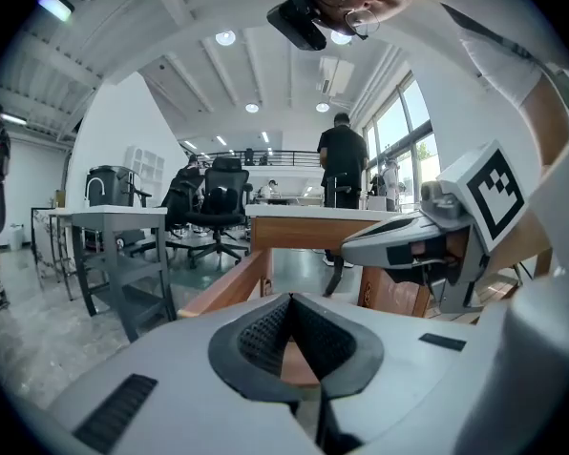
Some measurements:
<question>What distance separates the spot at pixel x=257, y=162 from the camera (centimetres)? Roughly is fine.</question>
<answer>710 centimetres</answer>
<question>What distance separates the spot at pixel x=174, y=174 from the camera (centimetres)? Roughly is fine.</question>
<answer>359 centimetres</answer>
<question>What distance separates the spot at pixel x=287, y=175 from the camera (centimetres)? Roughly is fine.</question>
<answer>671 centimetres</answer>
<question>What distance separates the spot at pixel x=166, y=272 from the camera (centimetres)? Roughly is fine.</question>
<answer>81 centimetres</answer>
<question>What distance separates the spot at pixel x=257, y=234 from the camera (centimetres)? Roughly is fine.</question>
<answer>36 centimetres</answer>
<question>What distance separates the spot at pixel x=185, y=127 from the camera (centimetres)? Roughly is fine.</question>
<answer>643 centimetres</answer>
